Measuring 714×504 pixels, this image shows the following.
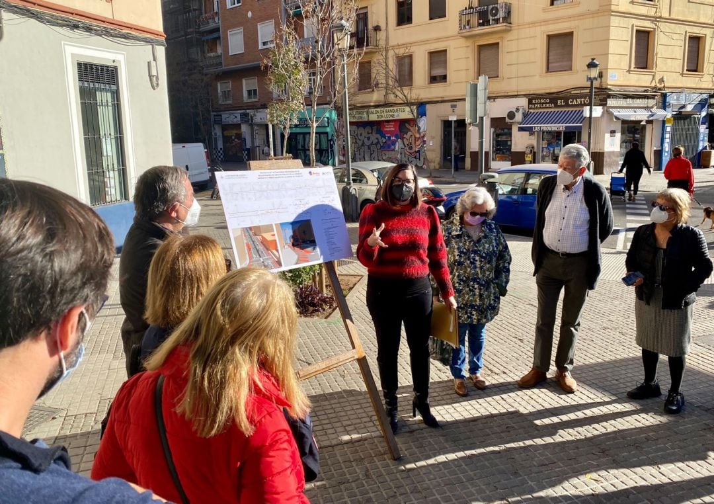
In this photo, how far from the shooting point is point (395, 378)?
3.96 m

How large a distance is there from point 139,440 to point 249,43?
40463 mm

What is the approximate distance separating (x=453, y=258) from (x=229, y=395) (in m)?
3.21

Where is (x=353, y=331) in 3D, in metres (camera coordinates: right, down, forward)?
(-0.02, 0.51, 3.67)

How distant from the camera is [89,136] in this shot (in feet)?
31.6

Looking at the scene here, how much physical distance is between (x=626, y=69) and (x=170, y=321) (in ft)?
89.7

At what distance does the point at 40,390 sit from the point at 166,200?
2065mm

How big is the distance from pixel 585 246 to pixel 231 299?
3.48 metres

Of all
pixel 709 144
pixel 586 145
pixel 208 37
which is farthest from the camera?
pixel 208 37

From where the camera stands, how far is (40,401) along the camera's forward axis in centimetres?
466

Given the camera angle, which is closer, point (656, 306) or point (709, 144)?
point (656, 306)

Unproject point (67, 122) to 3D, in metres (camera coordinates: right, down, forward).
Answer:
(-4.56, -2.04, 8.98)

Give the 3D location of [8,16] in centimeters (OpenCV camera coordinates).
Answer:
(-487, -328, 794)

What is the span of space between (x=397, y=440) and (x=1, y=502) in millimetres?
3293

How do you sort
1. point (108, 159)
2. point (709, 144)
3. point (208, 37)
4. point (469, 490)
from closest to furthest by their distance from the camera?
1. point (469, 490)
2. point (108, 159)
3. point (709, 144)
4. point (208, 37)

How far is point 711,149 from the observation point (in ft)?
94.7

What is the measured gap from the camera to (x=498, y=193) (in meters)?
12.3

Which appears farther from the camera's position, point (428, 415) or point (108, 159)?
point (108, 159)

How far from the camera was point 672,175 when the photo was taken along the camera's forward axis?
12359 mm

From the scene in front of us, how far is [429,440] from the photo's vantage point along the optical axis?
3900mm

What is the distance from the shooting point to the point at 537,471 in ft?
11.5

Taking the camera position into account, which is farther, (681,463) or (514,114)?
(514,114)

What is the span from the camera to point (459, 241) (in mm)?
4645
